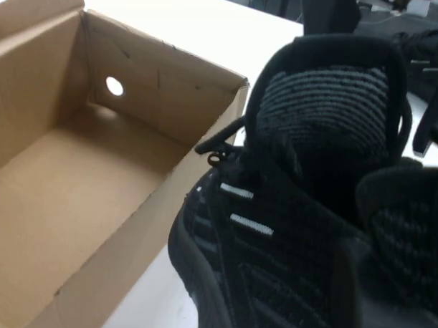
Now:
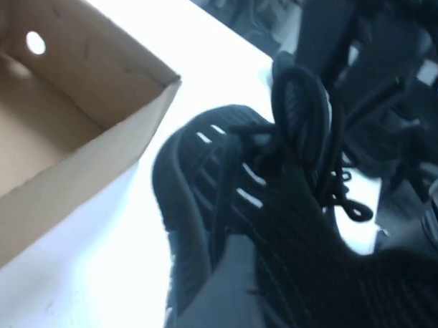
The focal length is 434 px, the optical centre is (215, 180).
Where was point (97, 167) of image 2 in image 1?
[193, 181]
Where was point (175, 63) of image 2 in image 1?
[238, 67]
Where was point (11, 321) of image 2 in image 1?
out of view
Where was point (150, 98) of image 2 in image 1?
[223, 107]
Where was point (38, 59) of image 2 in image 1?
[119, 99]
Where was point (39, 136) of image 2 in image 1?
[136, 166]
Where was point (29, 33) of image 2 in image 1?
[107, 79]
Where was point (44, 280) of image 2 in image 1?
[172, 291]
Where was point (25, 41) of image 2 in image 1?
[105, 87]
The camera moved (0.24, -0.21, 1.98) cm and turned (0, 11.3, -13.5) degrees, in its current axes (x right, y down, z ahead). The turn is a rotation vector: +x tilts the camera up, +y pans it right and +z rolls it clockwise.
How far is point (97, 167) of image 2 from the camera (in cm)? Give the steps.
Same point in image 1: (193, 181)
Lens distortion: small
Corrected for the turn = (193, 181) rotated by (0, -11.3, 13.5) degrees = (106, 165)
Parallax in x = 106 - 97 = 9 px, too small to triangulate
Depth by eye ~ 37.5 cm
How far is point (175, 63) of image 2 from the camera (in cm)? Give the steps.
Same point in image 1: (238, 67)
Lens distortion: small
Corrected for the turn = (238, 67) rotated by (0, -11.3, 13.5) degrees = (179, 65)
Parallax in x = 179 - 175 = 4 px, too small to triangulate
Depth by eye ~ 64.4 cm
